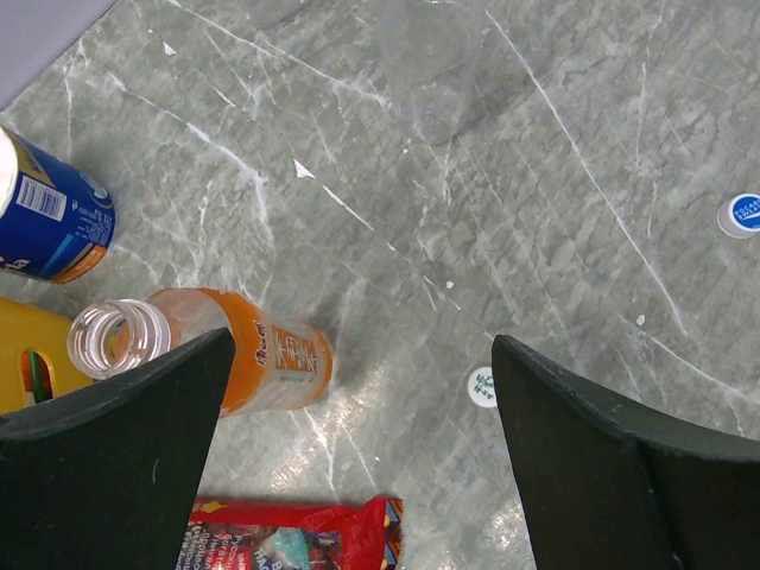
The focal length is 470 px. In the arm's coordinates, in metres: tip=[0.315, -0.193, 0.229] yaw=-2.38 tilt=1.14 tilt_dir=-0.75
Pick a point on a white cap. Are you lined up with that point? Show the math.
White cap: pixel (481, 391)
Spot straight below the gripper: (410, 380)
Error right in the image ~ 0.052 m
Error up in the image ~ -0.008 m
Image right, in the arm's axes = (cos(yaw), sin(yaw)) = (cos(-2.38), sin(-2.38)) = (-0.724, -0.690)
Image up, in the arm's axes = (-sin(yaw), cos(yaw)) = (0.690, -0.724)
Move = error right * image right + error up * image up = 0.052 * (-0.724, -0.690) + (-0.008) * (0.690, -0.724) = (-0.043, -0.030) m
New position = tip + move = (0.315, -0.193) + (-0.043, -0.030) = (0.272, -0.223) m
Distance to move = sqrt((-0.043)**2 + (-0.030)**2) = 0.052 m
Lined up (within 0.02 m)? 0.052 >= 0.02, so no
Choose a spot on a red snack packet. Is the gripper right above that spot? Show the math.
Red snack packet: pixel (230, 534)
Spot straight below the gripper: (410, 380)
Error right in the image ~ -0.121 m
Error up in the image ~ -0.107 m
Image right, in the arm's axes = (cos(yaw), sin(yaw)) = (cos(-2.38), sin(-2.38)) = (-0.724, -0.690)
Image up, in the arm's axes = (-sin(yaw), cos(yaw)) = (0.690, -0.724)
Move = error right * image right + error up * image up = -0.121 * (-0.724, -0.690) + (-0.107) * (0.690, -0.724) = (0.014, 0.161) m
New position = tip + move = (0.315, -0.193) + (0.014, 0.161) = (0.329, -0.032) m
Distance to move = sqrt(0.014**2 + 0.161**2) = 0.162 m
Lined up (within 0.02 m)? 0.162 >= 0.02, so no
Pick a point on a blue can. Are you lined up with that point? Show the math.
Blue can: pixel (56, 213)
Spot straight below the gripper: (410, 380)
Error right in the image ~ -0.268 m
Error up in the image ~ 0.122 m
Image right, in the arm's axes = (cos(yaw), sin(yaw)) = (cos(-2.38), sin(-2.38)) = (-0.724, -0.690)
Image up, in the arm's axes = (-sin(yaw), cos(yaw)) = (0.690, -0.724)
Move = error right * image right + error up * image up = -0.268 * (-0.724, -0.690) + 0.122 * (0.690, -0.724) = (0.278, 0.097) m
New position = tip + move = (0.315, -0.193) + (0.278, 0.097) = (0.593, -0.096) m
Distance to move = sqrt(0.278**2 + 0.097**2) = 0.294 m
Lined up (within 0.02 m)? 0.294 >= 0.02, so no
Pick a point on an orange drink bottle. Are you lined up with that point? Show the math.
Orange drink bottle: pixel (280, 371)
Spot straight below the gripper: (410, 380)
Error right in the image ~ -0.060 m
Error up in the image ~ -0.002 m
Image right, in the arm's axes = (cos(yaw), sin(yaw)) = (cos(-2.38), sin(-2.38)) = (-0.724, -0.690)
Image up, in the arm's axes = (-sin(yaw), cos(yaw)) = (0.690, -0.724)
Move = error right * image right + error up * image up = -0.060 * (-0.724, -0.690) + (-0.002) * (0.690, -0.724) = (0.042, 0.043) m
New position = tip + move = (0.315, -0.193) + (0.042, 0.043) = (0.357, -0.150) m
Distance to move = sqrt(0.042**2 + 0.043**2) = 0.060 m
Lined up (within 0.02 m)? 0.060 >= 0.02, so no
